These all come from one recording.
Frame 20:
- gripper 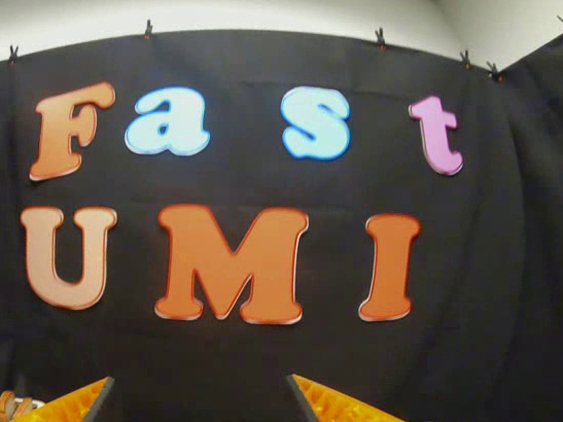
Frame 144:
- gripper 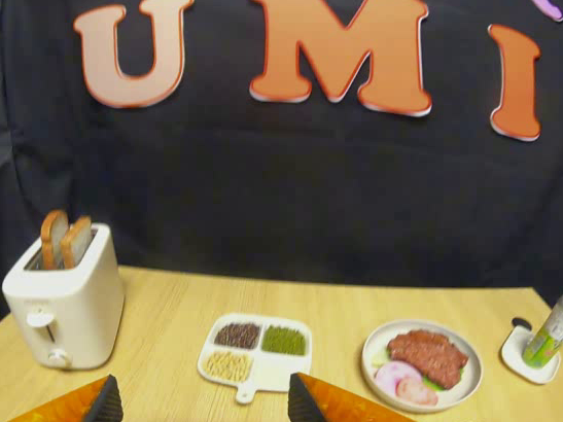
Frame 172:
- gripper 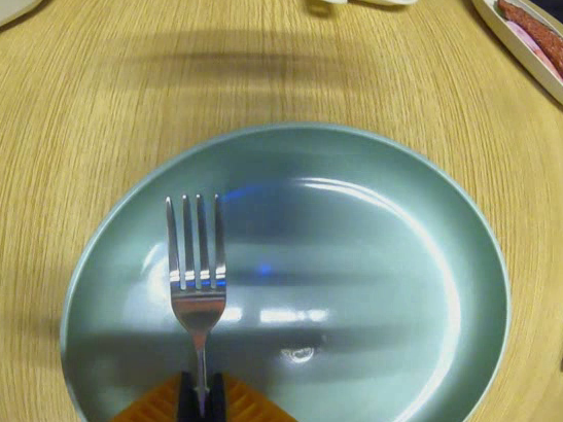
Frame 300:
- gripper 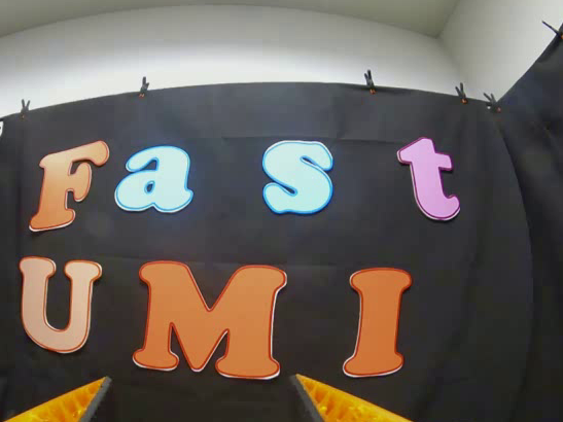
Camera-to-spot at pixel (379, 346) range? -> 0.734m
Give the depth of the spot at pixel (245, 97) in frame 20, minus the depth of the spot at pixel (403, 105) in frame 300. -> -0.148m
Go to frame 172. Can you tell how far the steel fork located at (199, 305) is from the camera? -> 0.135m
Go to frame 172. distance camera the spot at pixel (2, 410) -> 0.122m
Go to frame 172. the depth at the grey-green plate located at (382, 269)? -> 0.163m
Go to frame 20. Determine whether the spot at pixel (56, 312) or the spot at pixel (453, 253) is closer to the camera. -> the spot at pixel (56, 312)
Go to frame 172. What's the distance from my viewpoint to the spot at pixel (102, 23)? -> 0.185m
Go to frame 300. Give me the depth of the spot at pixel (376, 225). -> 0.839m
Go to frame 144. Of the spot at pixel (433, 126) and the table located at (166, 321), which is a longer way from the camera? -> the spot at pixel (433, 126)
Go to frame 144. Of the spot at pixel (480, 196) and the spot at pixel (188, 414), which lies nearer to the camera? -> the spot at pixel (188, 414)
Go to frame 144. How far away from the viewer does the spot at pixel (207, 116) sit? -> 0.649m
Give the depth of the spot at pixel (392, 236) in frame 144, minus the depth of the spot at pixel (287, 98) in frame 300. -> -0.266m
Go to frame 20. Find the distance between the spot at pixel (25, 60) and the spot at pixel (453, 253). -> 1.528m
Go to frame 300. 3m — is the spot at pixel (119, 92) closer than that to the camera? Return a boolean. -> true
